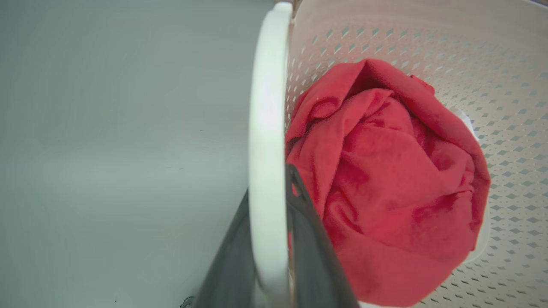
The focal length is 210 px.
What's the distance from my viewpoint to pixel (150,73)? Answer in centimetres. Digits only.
31.3
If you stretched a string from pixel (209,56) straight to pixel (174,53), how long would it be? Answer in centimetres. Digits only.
5.3
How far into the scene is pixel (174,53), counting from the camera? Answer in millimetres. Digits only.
315
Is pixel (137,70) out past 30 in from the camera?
no
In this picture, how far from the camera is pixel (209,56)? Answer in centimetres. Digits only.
32.2
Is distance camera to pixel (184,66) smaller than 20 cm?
no
